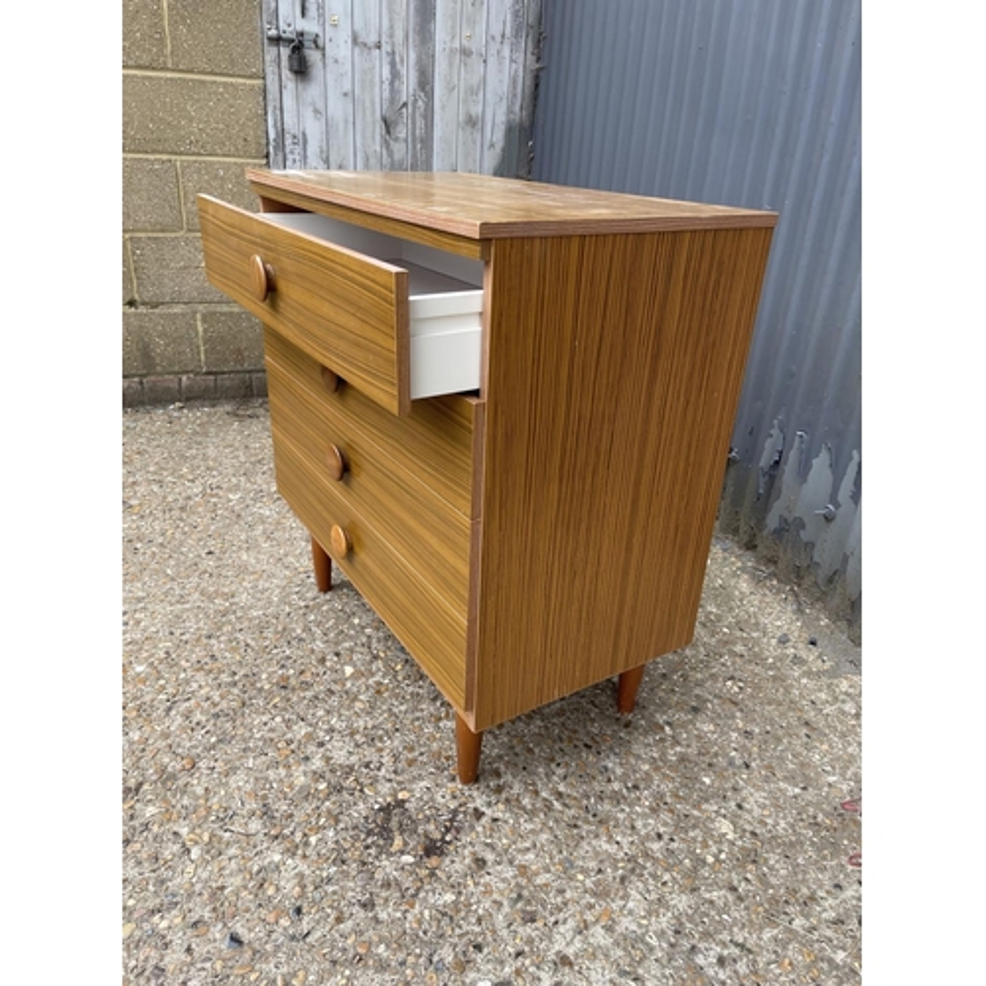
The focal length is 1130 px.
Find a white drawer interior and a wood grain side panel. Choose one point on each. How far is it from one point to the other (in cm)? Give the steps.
White drawer interior: at (426, 300), depth ≈ 132.4 cm
Wood grain side panel: at (604, 450), depth ≈ 154.5 cm
Difference in the image plane ≈ 28.5 cm
Depth difference = 154.5 − 132.4 = 22.1 cm
Distance = √(difference in the image plane² + depth difference²) = √(28.5² + 22.1²) = 36.1 cm
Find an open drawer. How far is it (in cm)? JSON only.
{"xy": [353, 298], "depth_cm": 138.0}
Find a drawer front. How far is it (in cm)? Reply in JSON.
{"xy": [377, 572], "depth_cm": 178.4}
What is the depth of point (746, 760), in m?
1.860
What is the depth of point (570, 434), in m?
1.499
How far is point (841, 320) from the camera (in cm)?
215.0
